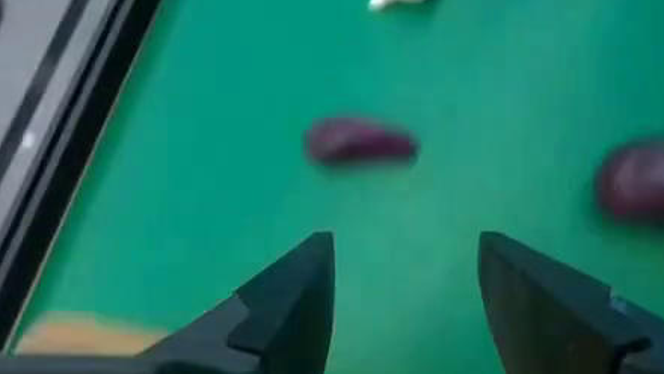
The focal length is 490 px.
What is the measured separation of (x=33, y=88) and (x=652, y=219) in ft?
6.06

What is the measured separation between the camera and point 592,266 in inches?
8.76

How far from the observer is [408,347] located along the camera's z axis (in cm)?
23.8

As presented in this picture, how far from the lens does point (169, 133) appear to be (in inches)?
12.36

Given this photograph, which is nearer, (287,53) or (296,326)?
(296,326)

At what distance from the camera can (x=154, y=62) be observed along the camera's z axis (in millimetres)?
334

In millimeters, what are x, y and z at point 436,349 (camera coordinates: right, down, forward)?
(51, 78, 234)

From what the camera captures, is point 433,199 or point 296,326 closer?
point 296,326

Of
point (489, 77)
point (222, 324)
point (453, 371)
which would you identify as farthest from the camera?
point (489, 77)

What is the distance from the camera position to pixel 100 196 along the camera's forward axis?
317 millimetres

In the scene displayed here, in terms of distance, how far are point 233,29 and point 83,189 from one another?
14.0cm

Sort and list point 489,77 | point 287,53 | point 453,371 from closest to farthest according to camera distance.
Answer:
point 453,371 → point 489,77 → point 287,53

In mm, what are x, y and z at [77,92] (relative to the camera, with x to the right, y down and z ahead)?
(-165, -61, 327)

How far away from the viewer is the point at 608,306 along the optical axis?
68 mm

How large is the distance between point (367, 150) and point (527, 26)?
113 millimetres

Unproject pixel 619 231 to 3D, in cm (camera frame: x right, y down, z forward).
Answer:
(13.7, 2.1, 22.3)

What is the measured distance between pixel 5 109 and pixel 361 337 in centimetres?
180.3

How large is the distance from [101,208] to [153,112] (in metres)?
0.07

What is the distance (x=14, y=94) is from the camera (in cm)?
166.2

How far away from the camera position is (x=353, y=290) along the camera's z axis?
0.832ft

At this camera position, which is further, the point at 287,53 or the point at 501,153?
the point at 287,53

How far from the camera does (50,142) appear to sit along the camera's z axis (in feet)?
1.05

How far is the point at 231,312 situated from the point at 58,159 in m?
0.29
